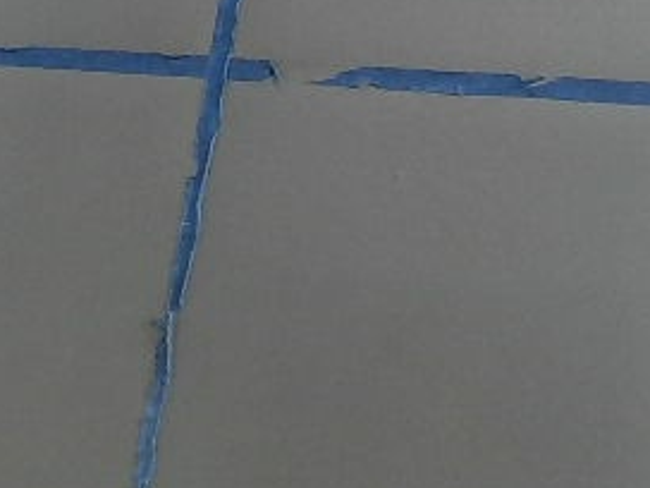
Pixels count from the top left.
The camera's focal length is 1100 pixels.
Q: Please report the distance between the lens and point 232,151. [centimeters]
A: It's 44.5 cm away.
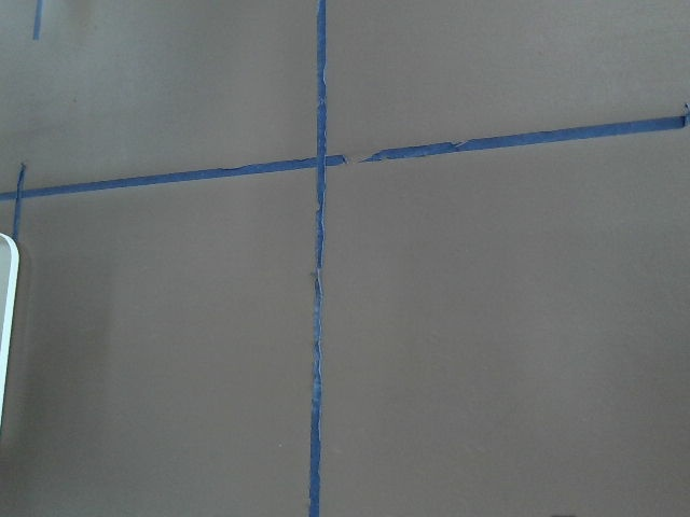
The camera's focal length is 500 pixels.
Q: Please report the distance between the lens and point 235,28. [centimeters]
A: It's 53.5 cm away.
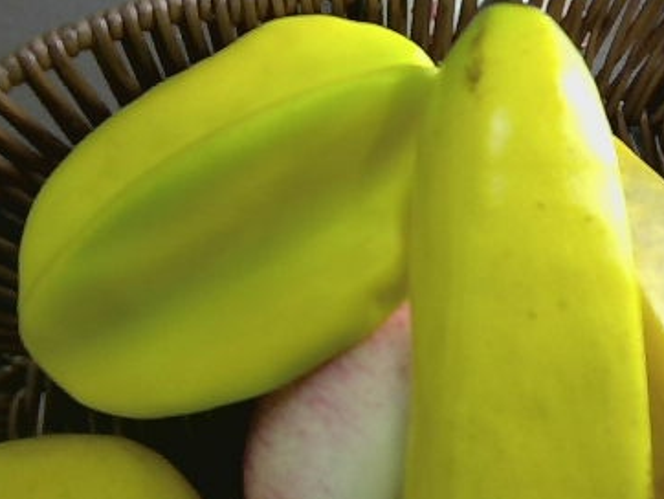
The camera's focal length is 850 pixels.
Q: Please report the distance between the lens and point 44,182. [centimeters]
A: It's 19.5 cm away.
